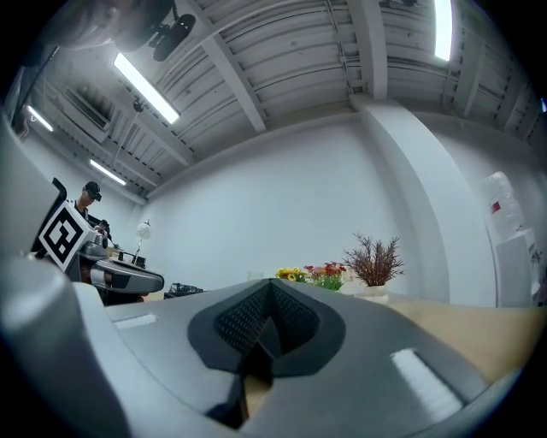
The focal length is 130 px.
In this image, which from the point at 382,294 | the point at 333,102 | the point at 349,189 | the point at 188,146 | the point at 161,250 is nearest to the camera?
the point at 382,294

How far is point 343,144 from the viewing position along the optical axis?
1.177 m

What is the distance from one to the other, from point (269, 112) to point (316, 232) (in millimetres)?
1781

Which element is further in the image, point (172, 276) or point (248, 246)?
point (172, 276)

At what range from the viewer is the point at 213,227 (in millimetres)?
1428

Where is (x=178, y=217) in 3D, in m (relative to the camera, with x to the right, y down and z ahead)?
(-1.542, 0.018, 1.808)

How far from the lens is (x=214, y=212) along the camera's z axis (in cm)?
150.6

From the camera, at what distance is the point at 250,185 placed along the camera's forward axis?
1427 mm

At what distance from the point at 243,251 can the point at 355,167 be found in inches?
51.71

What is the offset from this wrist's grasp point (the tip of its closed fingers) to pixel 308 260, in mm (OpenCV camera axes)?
(266, 278, 823)

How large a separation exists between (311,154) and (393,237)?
42.69 inches

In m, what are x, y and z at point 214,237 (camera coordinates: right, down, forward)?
(-0.661, 0.234, 1.368)

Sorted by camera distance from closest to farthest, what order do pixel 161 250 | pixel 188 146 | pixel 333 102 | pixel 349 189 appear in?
pixel 349 189
pixel 333 102
pixel 161 250
pixel 188 146

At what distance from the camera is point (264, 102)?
56.38 inches

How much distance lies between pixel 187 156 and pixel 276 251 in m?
2.412

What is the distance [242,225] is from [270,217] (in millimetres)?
312

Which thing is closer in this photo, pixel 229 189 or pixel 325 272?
pixel 325 272

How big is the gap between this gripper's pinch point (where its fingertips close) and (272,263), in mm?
978

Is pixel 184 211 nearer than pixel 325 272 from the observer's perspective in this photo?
No

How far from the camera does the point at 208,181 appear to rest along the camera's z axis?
1784mm

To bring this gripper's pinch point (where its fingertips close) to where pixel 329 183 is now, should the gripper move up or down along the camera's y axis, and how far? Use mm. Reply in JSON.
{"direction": "up", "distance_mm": 350}

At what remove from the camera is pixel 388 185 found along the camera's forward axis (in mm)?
858

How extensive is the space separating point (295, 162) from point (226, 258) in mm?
1218

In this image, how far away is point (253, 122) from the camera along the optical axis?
153.2cm

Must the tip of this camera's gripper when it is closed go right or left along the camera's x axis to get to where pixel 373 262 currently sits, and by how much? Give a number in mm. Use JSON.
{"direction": "right", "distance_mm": 385}

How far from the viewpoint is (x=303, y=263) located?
0.934m

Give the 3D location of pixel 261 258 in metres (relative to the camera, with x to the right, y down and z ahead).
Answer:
(-0.109, 0.364, 1.079)
